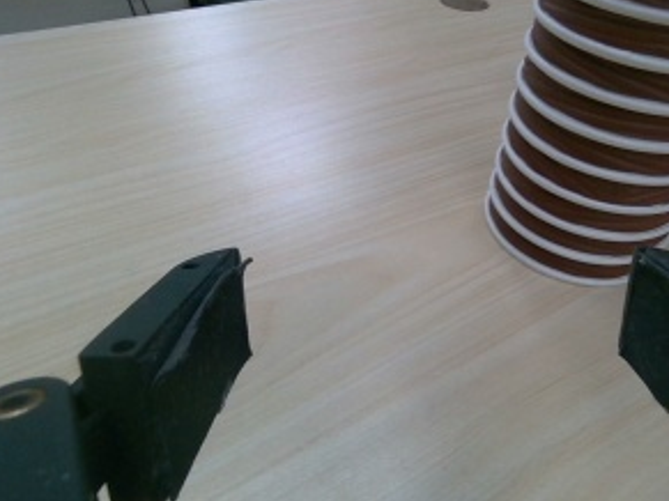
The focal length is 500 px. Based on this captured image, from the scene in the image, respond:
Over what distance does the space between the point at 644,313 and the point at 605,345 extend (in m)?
0.12

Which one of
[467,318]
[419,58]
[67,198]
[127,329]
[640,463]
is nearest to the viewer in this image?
[127,329]

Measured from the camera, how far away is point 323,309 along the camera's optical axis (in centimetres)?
21.2

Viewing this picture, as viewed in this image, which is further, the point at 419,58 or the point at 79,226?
the point at 419,58

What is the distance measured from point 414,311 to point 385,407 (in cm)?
4.6

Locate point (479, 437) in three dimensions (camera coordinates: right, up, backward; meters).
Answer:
(0.051, -0.065, -0.170)

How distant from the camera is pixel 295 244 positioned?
0.787 feet

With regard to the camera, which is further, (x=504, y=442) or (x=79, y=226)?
(x=79, y=226)

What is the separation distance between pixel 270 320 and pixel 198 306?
0.13 meters

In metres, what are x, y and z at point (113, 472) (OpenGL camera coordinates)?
(-0.029, -0.030, -0.070)

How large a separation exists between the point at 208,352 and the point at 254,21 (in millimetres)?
415

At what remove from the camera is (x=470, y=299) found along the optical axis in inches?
8.42

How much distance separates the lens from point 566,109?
17.6cm

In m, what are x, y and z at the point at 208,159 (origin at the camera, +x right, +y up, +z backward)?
(-0.070, 0.051, -0.290)

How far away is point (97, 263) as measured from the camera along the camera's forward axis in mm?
234

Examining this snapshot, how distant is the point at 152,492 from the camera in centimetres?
7.1

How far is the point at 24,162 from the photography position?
0.29 meters

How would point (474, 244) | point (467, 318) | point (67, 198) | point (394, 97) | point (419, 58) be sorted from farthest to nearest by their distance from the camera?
point (419, 58), point (394, 97), point (67, 198), point (474, 244), point (467, 318)

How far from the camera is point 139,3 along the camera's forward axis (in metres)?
1.42

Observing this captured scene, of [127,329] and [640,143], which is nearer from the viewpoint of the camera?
[127,329]

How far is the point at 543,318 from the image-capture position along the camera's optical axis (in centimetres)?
20.5

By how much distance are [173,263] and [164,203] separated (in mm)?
44

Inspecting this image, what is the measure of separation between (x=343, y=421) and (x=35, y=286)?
0.477 feet
